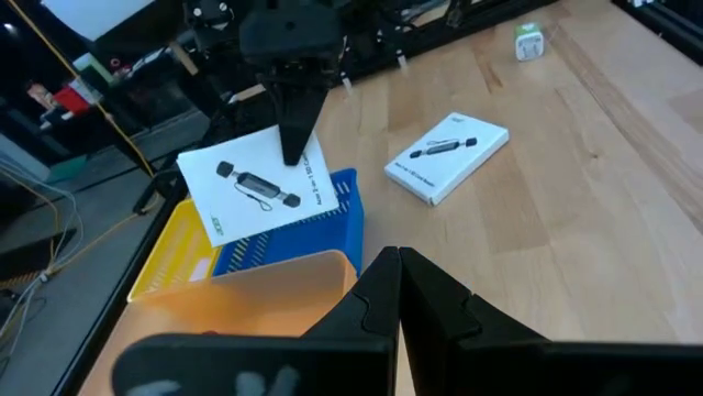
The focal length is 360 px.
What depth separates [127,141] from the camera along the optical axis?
8.854 ft

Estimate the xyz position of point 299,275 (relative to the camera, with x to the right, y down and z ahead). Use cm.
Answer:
(-5.0, 6.7, 32.3)

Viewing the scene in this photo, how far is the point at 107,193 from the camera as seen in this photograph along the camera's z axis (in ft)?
11.303

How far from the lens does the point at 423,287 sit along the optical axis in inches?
3.03

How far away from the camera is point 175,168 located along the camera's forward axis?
0.660 metres

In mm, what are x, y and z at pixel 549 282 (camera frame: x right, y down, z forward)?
(149, 61, 271)

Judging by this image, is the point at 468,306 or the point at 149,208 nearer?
the point at 468,306

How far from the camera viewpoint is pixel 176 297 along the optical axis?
1.197 ft

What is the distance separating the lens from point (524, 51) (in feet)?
1.559

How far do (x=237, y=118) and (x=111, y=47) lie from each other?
0.212 metres

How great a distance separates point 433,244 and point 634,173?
182mm

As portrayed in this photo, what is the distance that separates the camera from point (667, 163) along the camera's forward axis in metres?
0.296

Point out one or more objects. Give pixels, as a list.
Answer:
- white card [261, 189]

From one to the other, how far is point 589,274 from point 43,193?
535.9 cm

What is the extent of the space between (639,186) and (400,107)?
0.321m

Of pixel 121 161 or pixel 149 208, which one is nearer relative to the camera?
pixel 149 208

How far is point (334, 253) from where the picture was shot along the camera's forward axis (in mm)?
300

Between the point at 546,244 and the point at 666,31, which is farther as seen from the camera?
the point at 666,31
